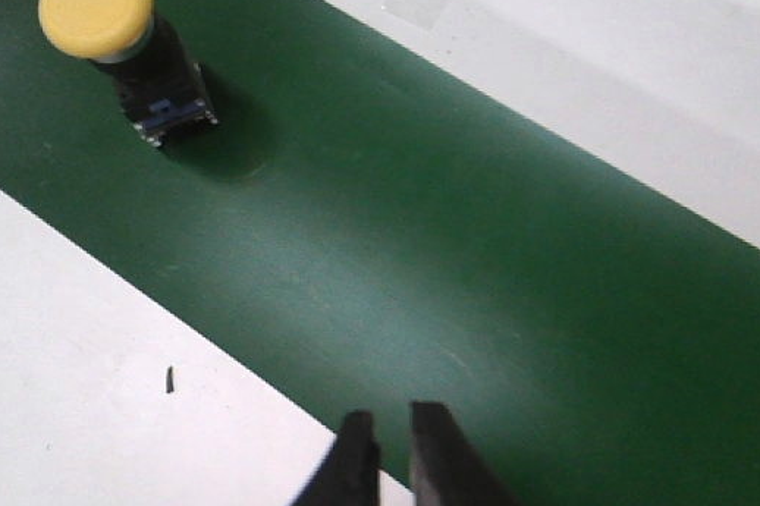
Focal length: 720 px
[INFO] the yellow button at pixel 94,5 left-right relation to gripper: Left.
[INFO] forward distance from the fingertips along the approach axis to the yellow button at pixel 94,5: 0.142 metres.
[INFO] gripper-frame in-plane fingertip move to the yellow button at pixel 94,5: Left: 0.096 metres, then up: 0.068 metres.
